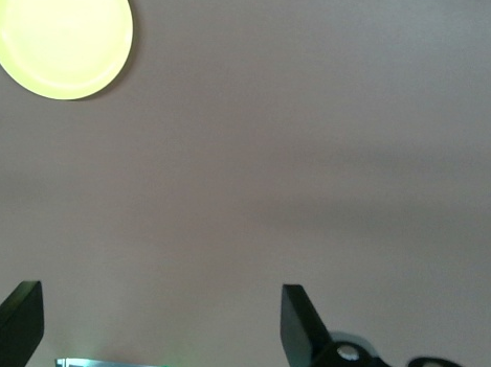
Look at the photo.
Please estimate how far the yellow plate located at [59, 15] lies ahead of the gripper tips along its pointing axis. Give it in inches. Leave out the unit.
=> 14.7
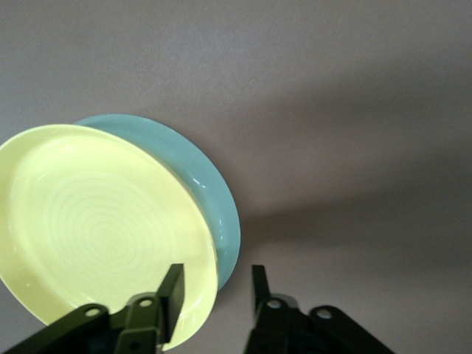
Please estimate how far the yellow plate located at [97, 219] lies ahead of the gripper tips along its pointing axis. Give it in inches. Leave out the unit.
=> 2.5
